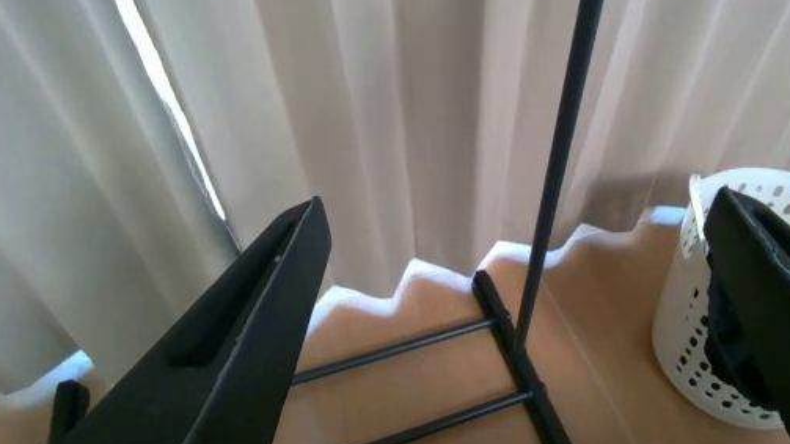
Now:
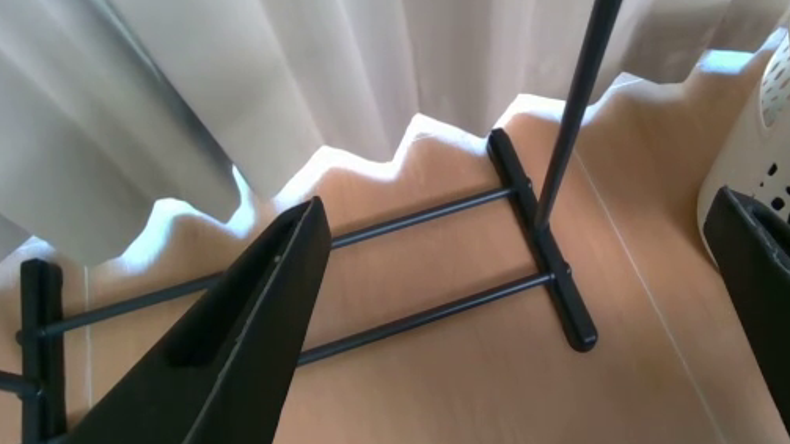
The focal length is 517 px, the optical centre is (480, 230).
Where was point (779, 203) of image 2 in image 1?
[706, 320]
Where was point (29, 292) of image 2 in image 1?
[60, 411]
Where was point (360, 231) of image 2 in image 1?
[360, 356]
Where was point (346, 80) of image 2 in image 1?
[360, 230]
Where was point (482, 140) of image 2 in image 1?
[468, 279]
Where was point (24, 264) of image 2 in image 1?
[60, 384]
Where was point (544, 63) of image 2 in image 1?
[517, 218]
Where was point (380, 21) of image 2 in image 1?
[390, 186]
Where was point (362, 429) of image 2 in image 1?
out of view
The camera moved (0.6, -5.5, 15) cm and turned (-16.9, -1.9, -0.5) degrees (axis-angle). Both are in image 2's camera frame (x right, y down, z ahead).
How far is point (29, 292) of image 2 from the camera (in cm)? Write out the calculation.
Same point in image 1: (60, 411)
Lens distortion: small
Corrected for the turn = (60, 411) rotated by (16.9, 1.9, 0.5) degrees = (108, 246)
Shift in x = 108 - 29 = 79 px
Pixels from centre = 108 - 480 = -372 px
Depth = (focal length * move right - pixels from centre * move ahead) / shift = (517 * 0.6 - (-372) * 15) / 79 = (310.2 - (-5580)) / 79 = 5890.2 / 79 = 74.6 cm
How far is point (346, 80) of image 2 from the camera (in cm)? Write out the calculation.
Same point in image 1: (360, 230)
Lens distortion: small
Corrected for the turn = (360, 230) rotated by (16.9, 1.9, 0.5) degrees = (374, 72)
Shift in x = 374 - 346 = 28 px
Pixels from centre = 374 - 480 = -106 px
Depth = (focal length * move right - pixels from centre * move ahead) / shift = (517 * 0.6 - (-106) * 15) / 28 = (310.2 - (-1590)) / 28 = 1900.2 / 28 = 67.9 cm
